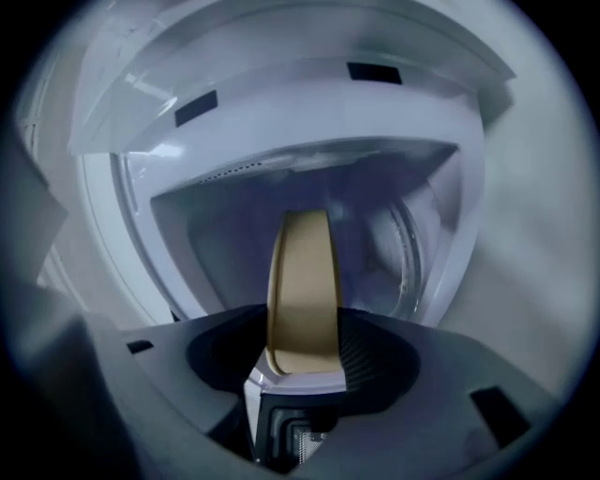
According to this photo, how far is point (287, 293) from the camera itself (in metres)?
0.095

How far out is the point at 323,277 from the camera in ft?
0.322

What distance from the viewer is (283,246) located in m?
0.108

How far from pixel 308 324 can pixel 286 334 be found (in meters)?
0.016

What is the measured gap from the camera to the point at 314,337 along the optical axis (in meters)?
0.082

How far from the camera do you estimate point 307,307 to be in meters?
0.092

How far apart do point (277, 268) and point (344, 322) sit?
59 millimetres

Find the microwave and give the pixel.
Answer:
[281, 122]

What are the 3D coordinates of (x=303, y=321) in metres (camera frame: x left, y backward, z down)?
(-0.002, -0.087, 0.055)

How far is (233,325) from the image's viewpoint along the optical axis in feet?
0.201

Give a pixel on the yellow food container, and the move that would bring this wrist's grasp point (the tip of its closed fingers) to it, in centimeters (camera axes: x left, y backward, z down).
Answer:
(300, 282), offset (-0.7, 0.9, -2.2)

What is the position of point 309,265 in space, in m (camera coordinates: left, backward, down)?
(-0.007, -0.102, 0.020)

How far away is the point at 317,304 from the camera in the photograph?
0.302 ft

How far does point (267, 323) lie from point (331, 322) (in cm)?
4.3

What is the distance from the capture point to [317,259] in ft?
0.340
